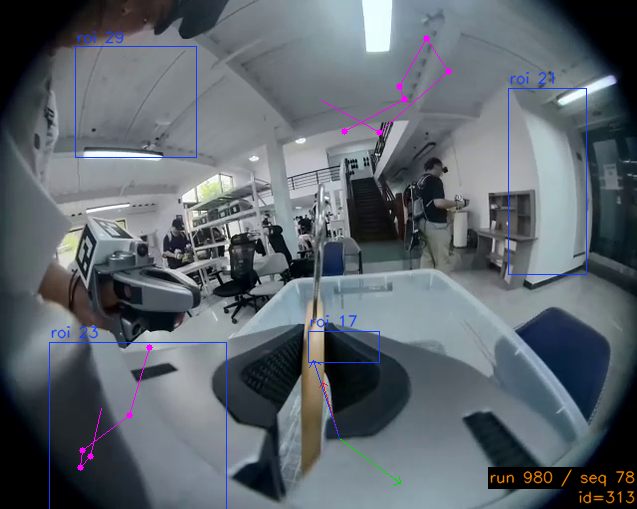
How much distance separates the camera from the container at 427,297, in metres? It's 0.35m away.
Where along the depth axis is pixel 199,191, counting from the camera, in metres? Close to 5.46m.
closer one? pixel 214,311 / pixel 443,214 Pixel 443,214 is nearer.
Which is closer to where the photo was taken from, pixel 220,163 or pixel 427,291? Closer: pixel 427,291
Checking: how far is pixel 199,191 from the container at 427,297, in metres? I'd say 8.16m.
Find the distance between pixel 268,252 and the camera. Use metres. Estimated at 2.20m.
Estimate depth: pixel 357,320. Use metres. I'd say 0.44m.
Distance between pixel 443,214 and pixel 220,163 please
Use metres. That's roughly 4.00m.
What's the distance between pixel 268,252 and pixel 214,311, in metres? 1.34m
